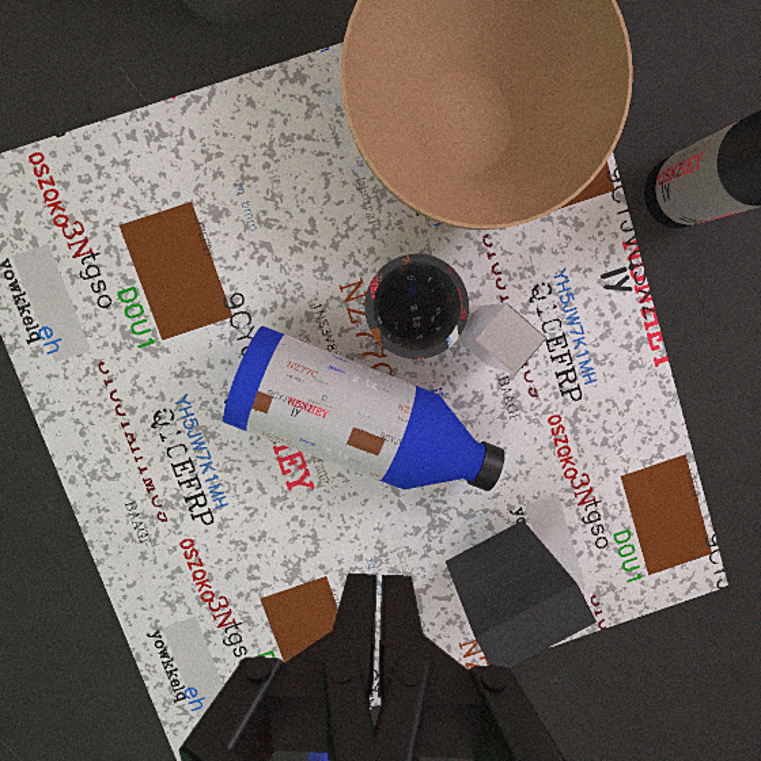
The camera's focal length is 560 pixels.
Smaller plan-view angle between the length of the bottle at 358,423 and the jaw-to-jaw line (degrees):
20°
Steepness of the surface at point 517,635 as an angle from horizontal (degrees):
0°
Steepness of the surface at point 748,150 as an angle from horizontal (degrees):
66°
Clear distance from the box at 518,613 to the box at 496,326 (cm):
12 centimetres
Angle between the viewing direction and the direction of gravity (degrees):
7°
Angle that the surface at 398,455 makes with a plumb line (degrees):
76°
